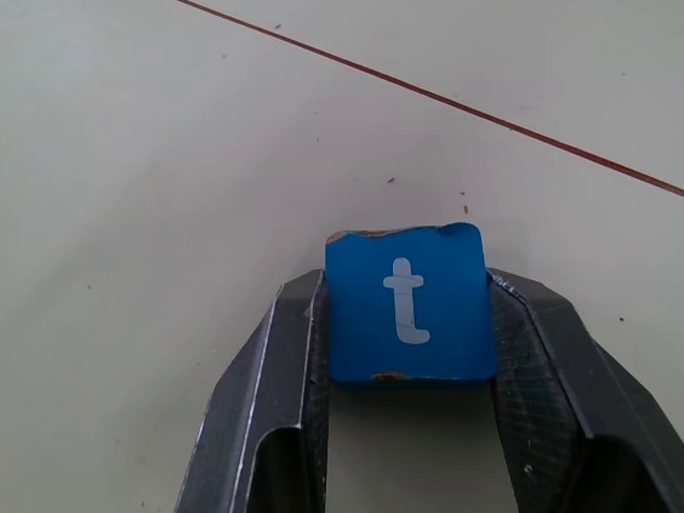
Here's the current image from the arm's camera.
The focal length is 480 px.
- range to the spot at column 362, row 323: 0.09 m
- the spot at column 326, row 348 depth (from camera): 0.09 m
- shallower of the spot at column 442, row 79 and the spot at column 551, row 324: the spot at column 551, row 324
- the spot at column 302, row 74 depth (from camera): 0.15 m
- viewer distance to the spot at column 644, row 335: 0.10 m
